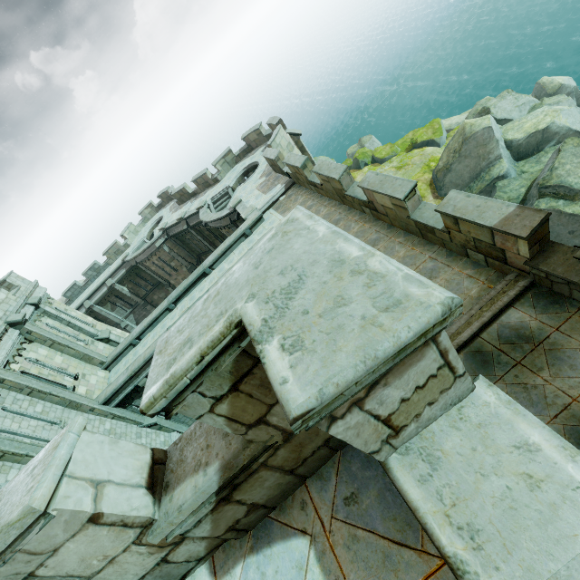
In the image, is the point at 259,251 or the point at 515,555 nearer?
the point at 515,555

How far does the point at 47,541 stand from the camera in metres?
1.66

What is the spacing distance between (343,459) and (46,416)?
1683cm

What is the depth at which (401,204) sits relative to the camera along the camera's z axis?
355 inches

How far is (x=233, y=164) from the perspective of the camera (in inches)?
1093

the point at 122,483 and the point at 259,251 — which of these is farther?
the point at 122,483

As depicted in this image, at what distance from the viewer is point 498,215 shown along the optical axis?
20.8 ft

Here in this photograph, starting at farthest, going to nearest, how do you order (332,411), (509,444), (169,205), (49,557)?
1. (169,205)
2. (49,557)
3. (509,444)
4. (332,411)

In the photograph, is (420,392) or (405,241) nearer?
(420,392)

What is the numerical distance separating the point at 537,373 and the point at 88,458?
7.27 metres

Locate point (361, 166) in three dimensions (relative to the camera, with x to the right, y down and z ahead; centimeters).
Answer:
(790, -1373, 3219)

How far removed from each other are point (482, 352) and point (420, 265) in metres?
3.40

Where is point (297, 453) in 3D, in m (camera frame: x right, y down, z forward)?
(0.06, 1.21, 2.14)

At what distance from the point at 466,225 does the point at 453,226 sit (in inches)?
19.3

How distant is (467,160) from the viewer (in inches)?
850

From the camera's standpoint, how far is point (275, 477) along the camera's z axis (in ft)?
7.11

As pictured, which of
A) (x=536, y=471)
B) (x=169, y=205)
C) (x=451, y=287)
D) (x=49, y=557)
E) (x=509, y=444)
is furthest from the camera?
(x=169, y=205)

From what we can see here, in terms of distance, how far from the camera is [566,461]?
1123 mm

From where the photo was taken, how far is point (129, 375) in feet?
50.2

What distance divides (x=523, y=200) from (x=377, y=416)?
23648 millimetres

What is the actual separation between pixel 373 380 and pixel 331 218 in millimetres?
13127

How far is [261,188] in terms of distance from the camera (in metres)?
20.3

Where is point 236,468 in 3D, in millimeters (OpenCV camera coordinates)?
(-359, 1185, 1930)
